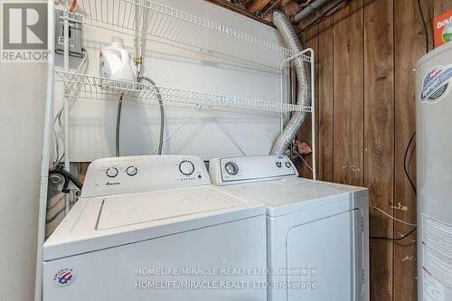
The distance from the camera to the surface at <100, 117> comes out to 1.58 metres.
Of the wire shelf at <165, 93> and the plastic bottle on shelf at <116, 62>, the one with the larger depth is the wire shelf.
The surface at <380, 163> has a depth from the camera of 1.73 metres.
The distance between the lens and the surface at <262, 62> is 2.26 metres.
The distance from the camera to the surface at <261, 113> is 2.24 metres.
